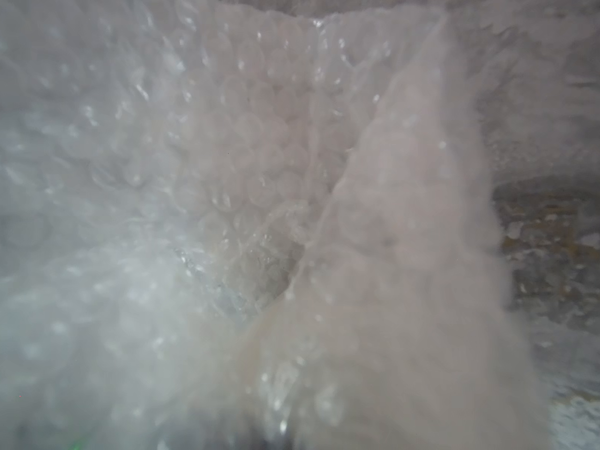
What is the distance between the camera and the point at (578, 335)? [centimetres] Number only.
10.1
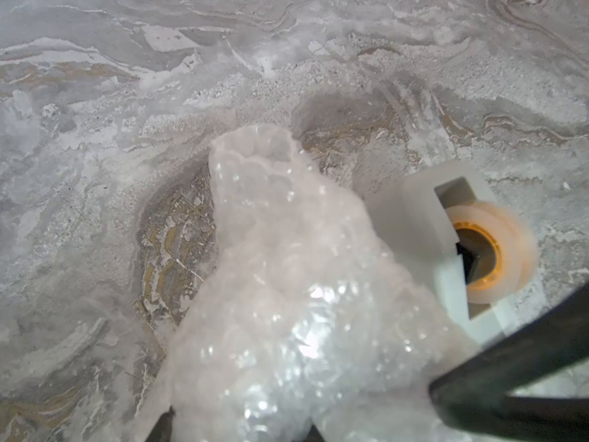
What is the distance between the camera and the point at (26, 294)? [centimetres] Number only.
12.4
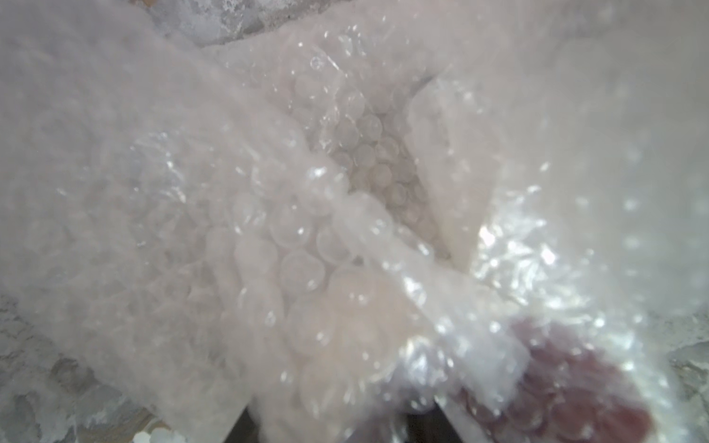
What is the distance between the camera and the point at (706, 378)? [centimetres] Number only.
17.6
